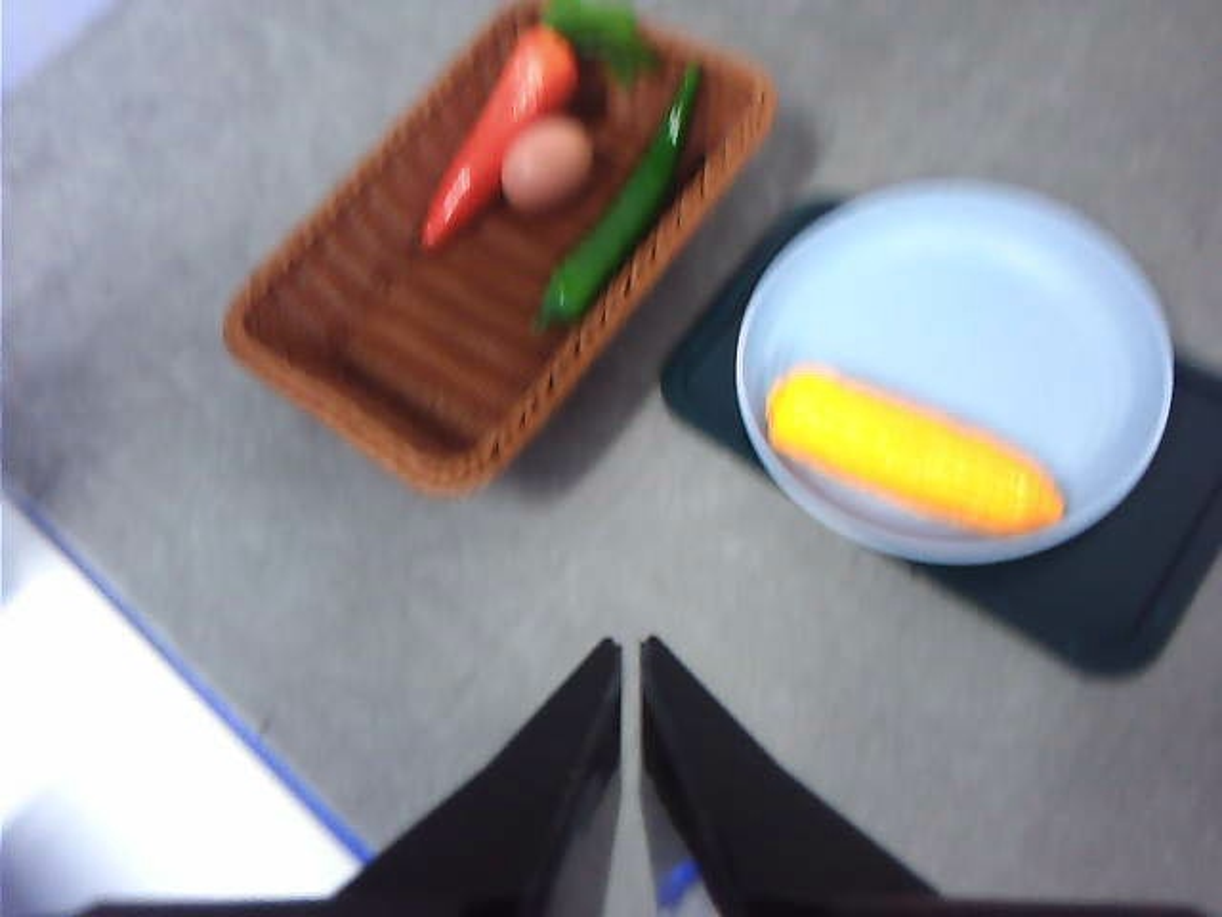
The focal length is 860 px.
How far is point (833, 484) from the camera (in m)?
0.422
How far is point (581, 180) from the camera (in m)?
0.513
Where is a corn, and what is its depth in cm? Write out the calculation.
Pixel: (911, 453)
Opposite edges: (768, 397), (1059, 519)
Apparent size = √((1059 - 768)² + (519 - 397)²) = 316 px
Actual size ≈ 13.9 cm
Distance from the camera = focal length × actual size / apparent size = 860 × 13.9 / 316 = 37.8 cm
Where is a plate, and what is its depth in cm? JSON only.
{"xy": [974, 287], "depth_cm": 46.0}
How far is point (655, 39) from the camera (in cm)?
49.7
